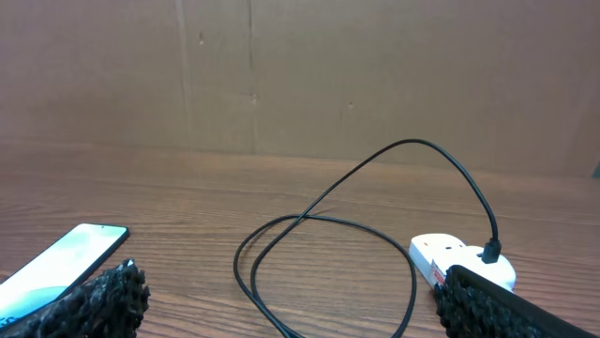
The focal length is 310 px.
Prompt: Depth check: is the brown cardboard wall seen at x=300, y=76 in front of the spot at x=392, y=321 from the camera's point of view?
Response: no

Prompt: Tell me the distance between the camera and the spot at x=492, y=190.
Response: 52.8 centimetres

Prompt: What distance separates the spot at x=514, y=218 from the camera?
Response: 45.2 centimetres

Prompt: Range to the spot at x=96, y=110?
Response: 66.9 centimetres

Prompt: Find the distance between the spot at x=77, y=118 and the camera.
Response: 68.4 centimetres

